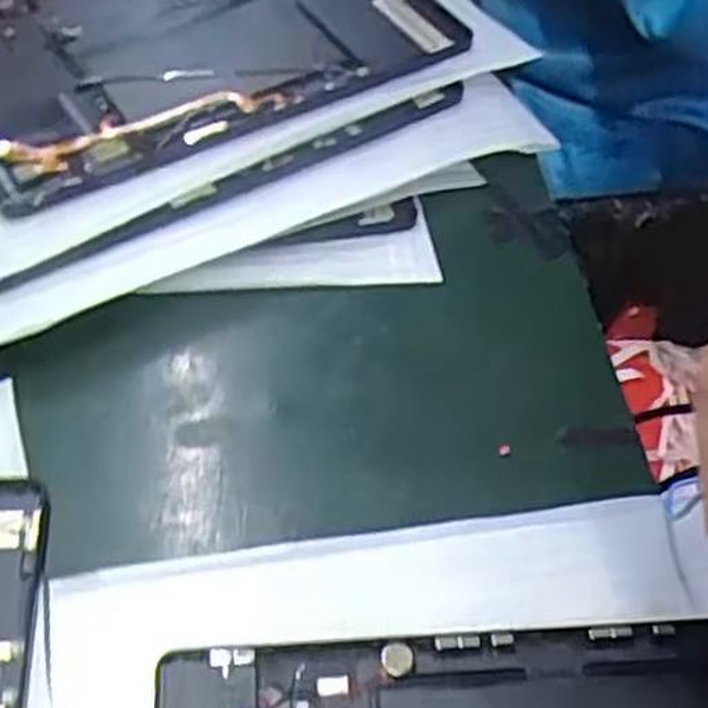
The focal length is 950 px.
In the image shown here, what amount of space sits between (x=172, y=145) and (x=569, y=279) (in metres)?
0.178

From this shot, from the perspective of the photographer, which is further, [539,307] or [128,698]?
[539,307]

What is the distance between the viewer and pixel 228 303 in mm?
384

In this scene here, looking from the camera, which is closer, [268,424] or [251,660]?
[251,660]

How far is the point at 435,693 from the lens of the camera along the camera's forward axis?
0.292 metres

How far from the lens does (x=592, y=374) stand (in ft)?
1.252

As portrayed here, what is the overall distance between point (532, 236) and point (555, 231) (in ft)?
0.035

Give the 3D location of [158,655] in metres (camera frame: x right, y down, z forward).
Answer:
(-0.060, 0.093, 0.289)

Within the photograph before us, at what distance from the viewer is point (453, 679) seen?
11.62 inches

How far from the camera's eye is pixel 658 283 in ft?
2.393

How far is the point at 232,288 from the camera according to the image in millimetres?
383

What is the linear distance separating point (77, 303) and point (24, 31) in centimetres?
15.9

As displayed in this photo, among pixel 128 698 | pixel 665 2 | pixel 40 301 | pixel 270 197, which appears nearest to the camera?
pixel 128 698

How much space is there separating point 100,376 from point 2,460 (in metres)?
0.049

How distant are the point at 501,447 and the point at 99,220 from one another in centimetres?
17.9

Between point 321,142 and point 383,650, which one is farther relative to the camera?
point 321,142

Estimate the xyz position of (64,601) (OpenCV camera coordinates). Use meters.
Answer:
(-0.093, 0.080, 0.301)

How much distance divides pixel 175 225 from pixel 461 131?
14.0cm

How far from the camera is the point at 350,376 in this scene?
1.214 ft

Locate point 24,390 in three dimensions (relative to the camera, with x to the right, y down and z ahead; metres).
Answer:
(-0.120, 0.013, 0.342)

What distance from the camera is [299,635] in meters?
0.297

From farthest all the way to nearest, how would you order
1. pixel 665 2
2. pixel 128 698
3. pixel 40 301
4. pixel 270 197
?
pixel 665 2 > pixel 270 197 > pixel 40 301 > pixel 128 698

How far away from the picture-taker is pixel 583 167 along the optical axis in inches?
30.32
